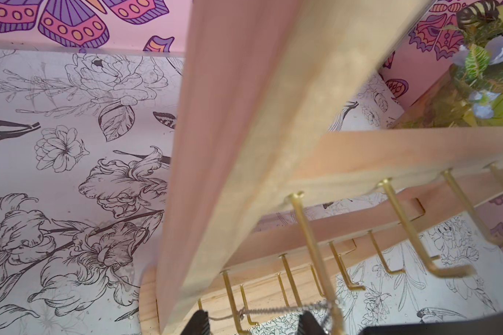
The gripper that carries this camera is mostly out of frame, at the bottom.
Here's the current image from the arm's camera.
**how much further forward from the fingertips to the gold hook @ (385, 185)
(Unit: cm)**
1.7cm.

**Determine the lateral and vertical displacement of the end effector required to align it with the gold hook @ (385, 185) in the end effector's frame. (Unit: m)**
0.047m right and 0.048m up.

